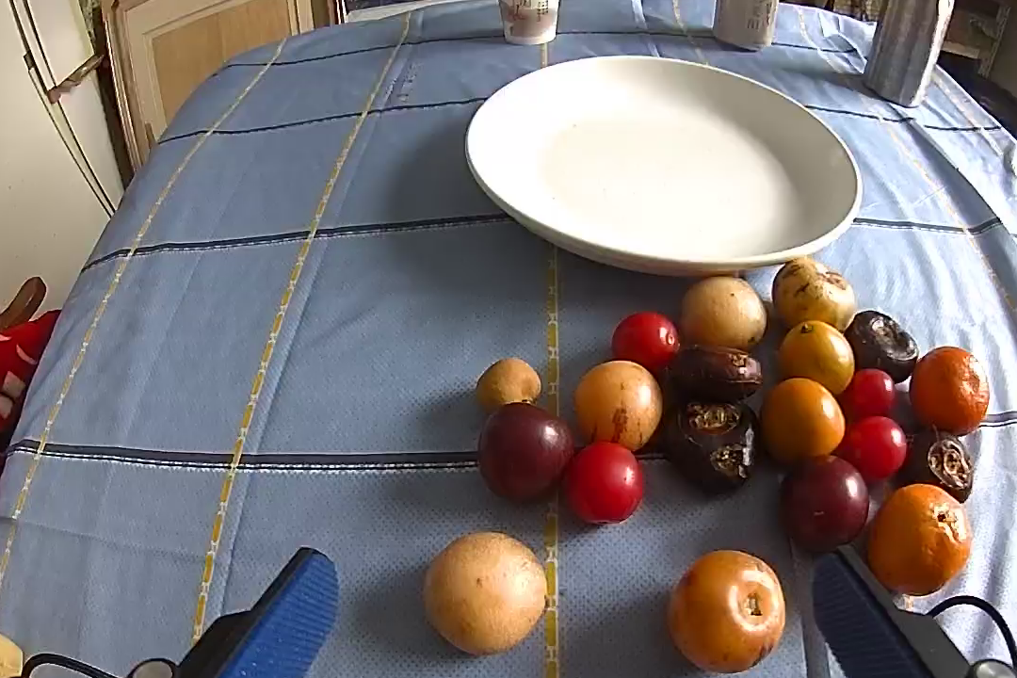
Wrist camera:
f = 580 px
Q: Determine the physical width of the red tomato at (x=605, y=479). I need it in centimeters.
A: The red tomato at (x=605, y=479): about 3.1cm.
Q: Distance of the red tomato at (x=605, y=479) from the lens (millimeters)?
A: About 220mm from the camera.
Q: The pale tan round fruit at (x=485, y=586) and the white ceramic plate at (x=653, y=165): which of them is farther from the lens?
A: The white ceramic plate is deeper.
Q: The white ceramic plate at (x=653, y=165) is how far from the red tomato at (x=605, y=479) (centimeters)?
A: Around 24.1cm, point to point.
